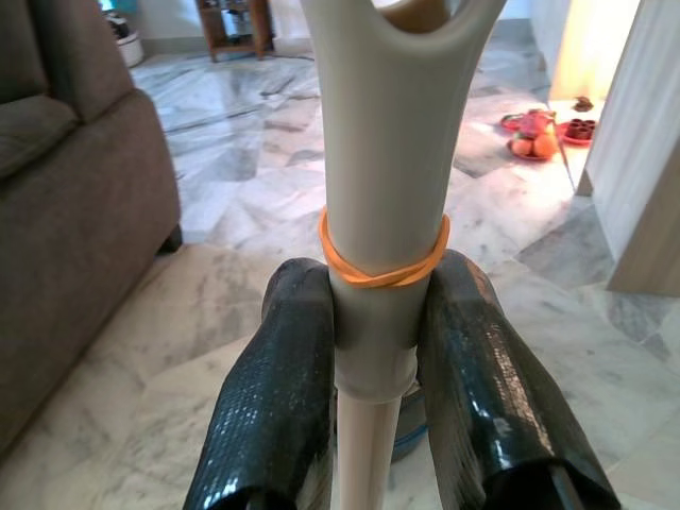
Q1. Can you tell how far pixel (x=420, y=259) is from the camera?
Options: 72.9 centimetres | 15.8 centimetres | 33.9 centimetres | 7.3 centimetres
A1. 7.3 centimetres

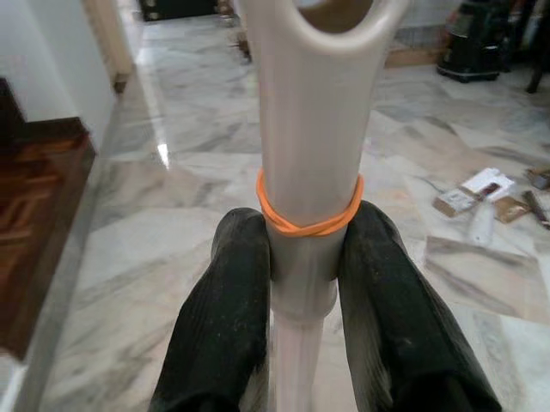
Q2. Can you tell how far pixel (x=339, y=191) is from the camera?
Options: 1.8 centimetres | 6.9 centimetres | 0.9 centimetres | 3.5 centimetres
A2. 6.9 centimetres

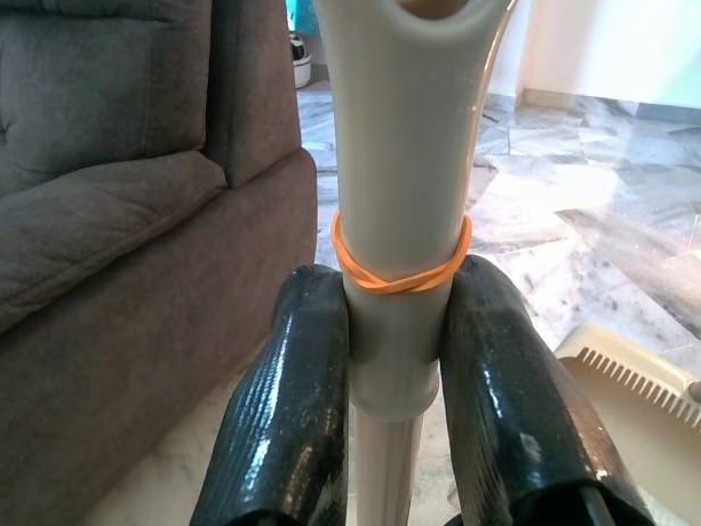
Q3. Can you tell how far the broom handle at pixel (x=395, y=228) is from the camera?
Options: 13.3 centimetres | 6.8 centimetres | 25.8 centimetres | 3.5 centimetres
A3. 6.8 centimetres

